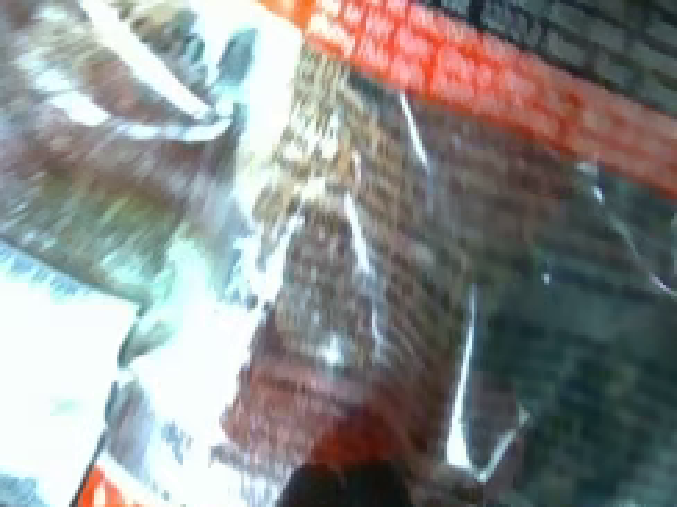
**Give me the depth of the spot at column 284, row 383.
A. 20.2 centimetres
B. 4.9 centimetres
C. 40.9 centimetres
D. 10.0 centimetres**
D

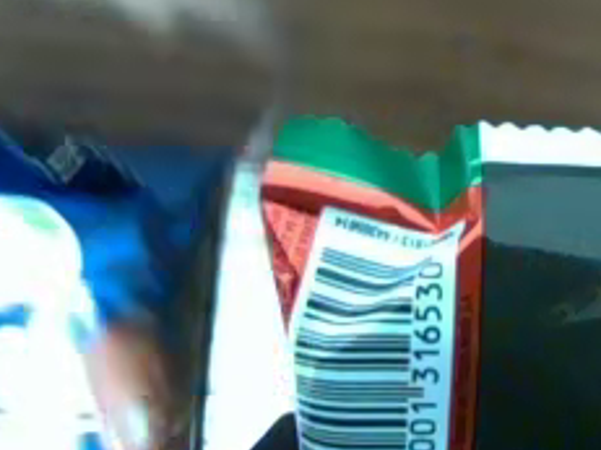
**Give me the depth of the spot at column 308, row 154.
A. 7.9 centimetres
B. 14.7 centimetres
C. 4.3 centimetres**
A

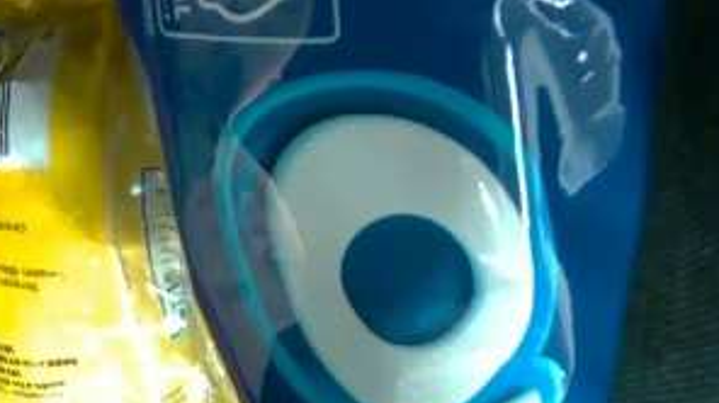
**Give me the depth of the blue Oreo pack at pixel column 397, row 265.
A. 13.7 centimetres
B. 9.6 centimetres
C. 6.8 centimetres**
C

